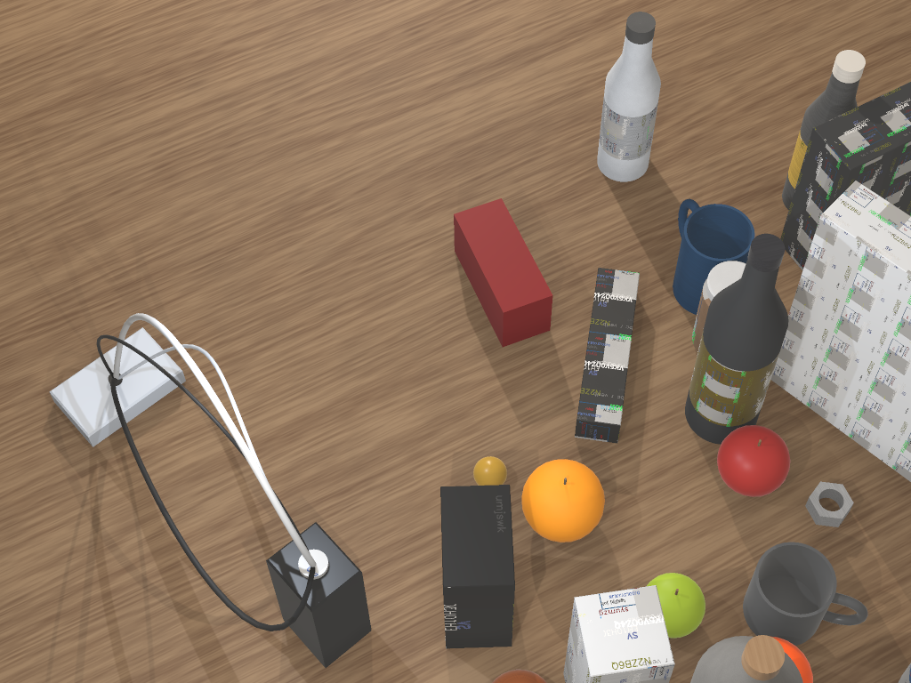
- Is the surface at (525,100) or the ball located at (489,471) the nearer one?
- The ball located at (489,471)
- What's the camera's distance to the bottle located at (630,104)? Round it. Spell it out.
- One hundred sixty-four centimetres
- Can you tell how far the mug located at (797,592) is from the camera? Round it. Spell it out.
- One hundred forty-nine centimetres
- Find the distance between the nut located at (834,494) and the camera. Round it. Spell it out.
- One hundred fifty-three centimetres
